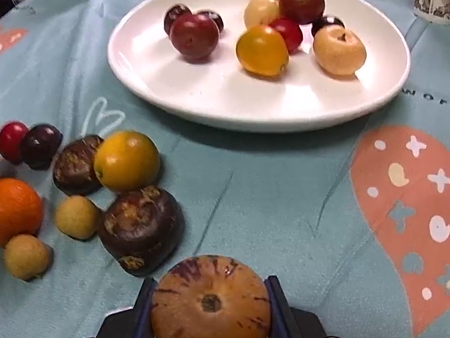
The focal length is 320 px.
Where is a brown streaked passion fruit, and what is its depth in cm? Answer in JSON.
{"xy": [211, 313], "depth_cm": 9.3}
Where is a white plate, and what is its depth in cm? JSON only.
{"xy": [217, 98], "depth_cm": 22.4}
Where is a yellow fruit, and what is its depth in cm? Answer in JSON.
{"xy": [127, 161], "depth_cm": 17.5}
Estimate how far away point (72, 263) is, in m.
0.178
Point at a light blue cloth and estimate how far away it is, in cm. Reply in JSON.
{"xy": [296, 187], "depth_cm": 18.5}
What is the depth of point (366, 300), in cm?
14.9
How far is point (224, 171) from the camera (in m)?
0.196
